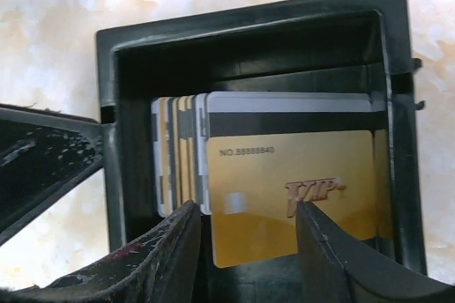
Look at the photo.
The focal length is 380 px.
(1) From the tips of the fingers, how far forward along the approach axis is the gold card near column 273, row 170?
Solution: ~1.1 cm.
